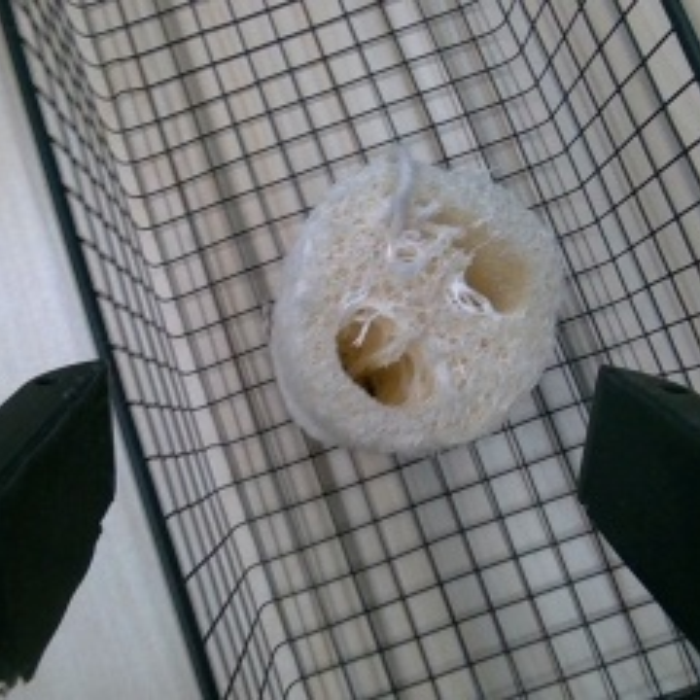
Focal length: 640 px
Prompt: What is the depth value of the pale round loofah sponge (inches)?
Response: 5.2 inches

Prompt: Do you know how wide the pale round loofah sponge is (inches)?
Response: 2.4 inches

